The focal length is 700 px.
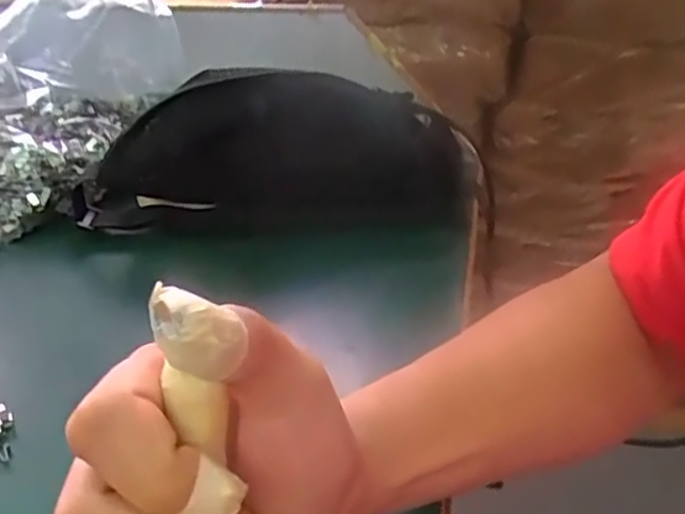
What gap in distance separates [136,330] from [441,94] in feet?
2.883

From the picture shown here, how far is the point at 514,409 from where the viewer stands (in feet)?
0.999

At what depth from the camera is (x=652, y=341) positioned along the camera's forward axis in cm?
34.6

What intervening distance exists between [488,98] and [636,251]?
3.230ft

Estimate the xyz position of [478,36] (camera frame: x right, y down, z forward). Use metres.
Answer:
(0.232, -0.378, 1.215)

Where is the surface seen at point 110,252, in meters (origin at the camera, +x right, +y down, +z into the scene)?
(-0.176, -0.003, 0.520)

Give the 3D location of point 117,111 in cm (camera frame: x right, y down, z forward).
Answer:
(-20.7, -13.3, 63.1)

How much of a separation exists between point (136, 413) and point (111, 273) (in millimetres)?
368

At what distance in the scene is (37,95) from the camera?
2.001 feet

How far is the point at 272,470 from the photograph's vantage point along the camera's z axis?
209mm

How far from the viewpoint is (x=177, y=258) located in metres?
0.532

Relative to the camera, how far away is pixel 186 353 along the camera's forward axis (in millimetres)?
172

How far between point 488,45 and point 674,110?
33.6 centimetres

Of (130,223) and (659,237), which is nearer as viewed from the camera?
(659,237)

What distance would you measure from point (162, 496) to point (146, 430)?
1.7 centimetres

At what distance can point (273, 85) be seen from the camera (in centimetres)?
49.4

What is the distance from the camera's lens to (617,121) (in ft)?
4.125

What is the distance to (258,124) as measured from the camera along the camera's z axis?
1.628ft

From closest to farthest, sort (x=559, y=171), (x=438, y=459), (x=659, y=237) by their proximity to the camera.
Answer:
(x=438, y=459) < (x=659, y=237) < (x=559, y=171)

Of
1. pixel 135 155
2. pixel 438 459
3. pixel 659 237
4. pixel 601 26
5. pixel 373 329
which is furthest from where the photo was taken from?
pixel 601 26

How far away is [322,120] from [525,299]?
222 mm

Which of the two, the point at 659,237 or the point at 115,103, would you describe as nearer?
the point at 659,237

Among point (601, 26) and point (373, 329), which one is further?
point (601, 26)
